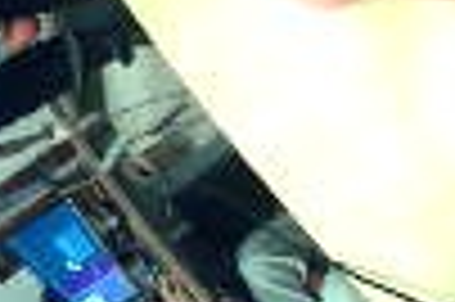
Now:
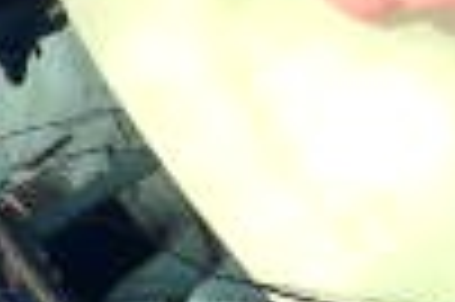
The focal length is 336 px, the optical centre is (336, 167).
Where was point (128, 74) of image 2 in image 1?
[189, 63]
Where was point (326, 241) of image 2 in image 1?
[393, 233]
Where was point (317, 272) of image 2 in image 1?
[388, 262]
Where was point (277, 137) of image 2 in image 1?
[328, 124]
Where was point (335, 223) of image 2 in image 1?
[400, 216]
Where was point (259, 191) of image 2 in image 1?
[321, 178]
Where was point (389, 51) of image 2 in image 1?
[437, 18]
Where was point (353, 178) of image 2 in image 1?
[414, 171]
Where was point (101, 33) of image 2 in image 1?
[159, 26]
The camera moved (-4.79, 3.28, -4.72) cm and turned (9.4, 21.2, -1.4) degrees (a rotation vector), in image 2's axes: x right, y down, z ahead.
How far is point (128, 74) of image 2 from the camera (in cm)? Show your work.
In image 1: (189, 63)
Lens distortion: too large to triangulate
Estimated depth ~ 31.8 cm
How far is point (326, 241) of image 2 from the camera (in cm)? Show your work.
In image 1: (393, 233)
Lens distortion: small
Without the rotation = (393, 233) rotated by (-9.4, -21.2, 1.4) degrees = (264, 294)
Shift in x = 264 - 326 = -62 px
Pixels from centre = 264 - 336 = -72 px
Depth = (focal length * move right - pixels from centre * move ahead) / shift = (336 * (-4.79) - (-72) * (-4.72)) / (-62) = (-1609.44 - 339.84) / (-62) = -1949.28 / (-62) = 31.4 cm
